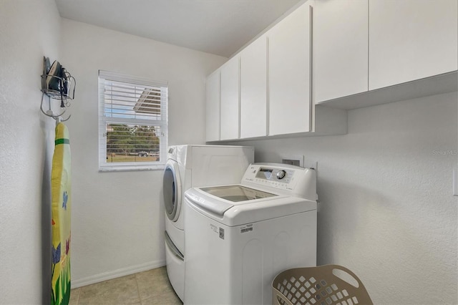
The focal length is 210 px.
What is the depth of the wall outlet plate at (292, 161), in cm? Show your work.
Endpoints: (281, 160), (304, 161)
Physical size ≈ 19.6 cm
Size in the image = √((304 - 281)² + (161 - 160)²) = 23 px
Depth = focal length · physical size / size in the image = 210 · 19.6 / 23 = 179.0 cm
